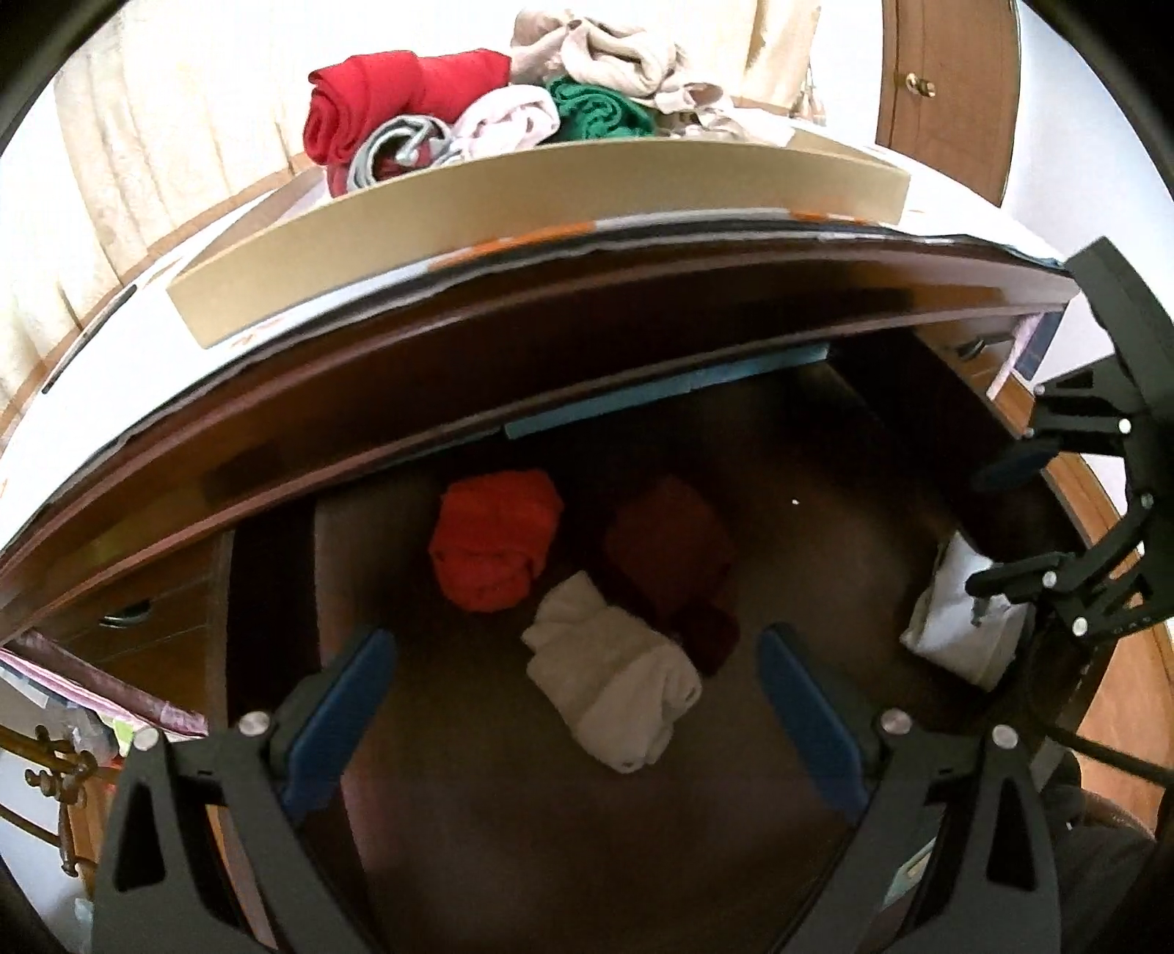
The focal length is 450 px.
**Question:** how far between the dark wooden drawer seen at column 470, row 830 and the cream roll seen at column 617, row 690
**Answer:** 0.094 meters

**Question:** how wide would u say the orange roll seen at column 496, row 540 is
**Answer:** 0.057 meters

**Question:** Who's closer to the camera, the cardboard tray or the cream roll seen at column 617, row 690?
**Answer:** the cardboard tray

